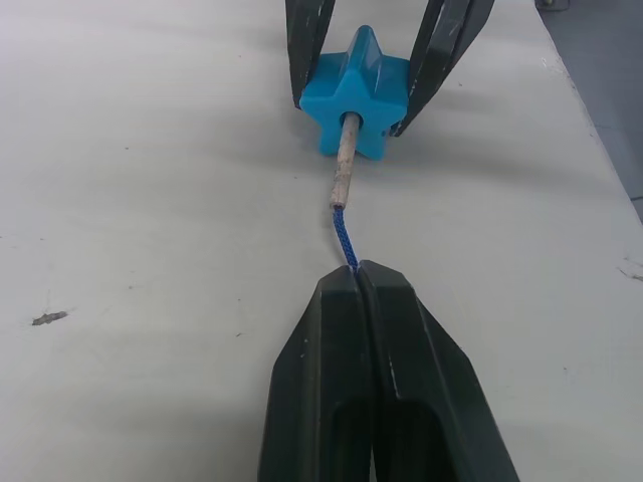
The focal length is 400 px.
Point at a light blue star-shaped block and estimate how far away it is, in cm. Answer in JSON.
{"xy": [363, 80], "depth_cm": 11.0}
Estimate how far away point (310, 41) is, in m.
0.12
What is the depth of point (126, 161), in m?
0.12
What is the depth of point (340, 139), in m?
0.12
